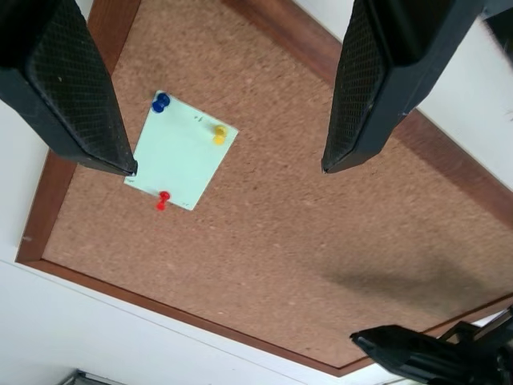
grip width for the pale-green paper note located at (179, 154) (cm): 5.1
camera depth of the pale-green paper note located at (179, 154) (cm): 20.0
